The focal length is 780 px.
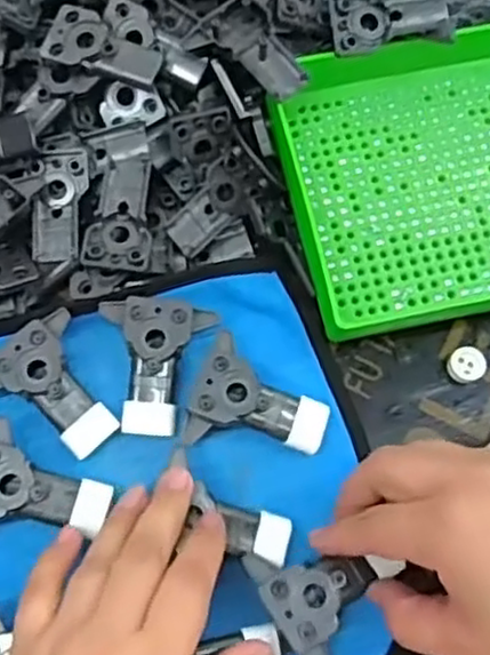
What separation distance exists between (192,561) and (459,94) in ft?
0.95

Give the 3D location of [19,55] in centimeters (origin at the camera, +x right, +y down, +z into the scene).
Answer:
(-12.2, -14.7, 41.1)

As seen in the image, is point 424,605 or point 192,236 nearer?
point 424,605

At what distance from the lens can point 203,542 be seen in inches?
12.76

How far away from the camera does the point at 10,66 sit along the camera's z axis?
411 millimetres

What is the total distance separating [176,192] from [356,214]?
0.318 ft

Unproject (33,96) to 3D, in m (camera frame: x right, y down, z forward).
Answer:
(-0.110, -0.120, 0.398)

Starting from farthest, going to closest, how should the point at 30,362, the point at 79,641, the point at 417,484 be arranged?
the point at 30,362
the point at 417,484
the point at 79,641

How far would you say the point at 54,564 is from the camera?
32.7 centimetres

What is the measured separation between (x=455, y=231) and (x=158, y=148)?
0.16m

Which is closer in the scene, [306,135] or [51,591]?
[51,591]

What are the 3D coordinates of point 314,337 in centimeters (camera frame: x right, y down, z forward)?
(3.5, 0.5, 40.0)

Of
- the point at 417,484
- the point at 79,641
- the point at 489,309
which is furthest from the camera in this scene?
the point at 489,309

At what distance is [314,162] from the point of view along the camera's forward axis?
1.379 feet

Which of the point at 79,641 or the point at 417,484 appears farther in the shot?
the point at 417,484

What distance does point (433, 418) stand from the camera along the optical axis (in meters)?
0.40

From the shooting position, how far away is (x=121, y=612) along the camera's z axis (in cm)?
29.4

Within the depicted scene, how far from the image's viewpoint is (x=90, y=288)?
397mm

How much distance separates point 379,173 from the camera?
0.42 metres

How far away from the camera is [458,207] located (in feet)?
1.37

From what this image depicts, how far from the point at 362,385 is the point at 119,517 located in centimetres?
13.9

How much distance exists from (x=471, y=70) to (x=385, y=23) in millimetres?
66

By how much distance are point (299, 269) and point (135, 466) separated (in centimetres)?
12.9
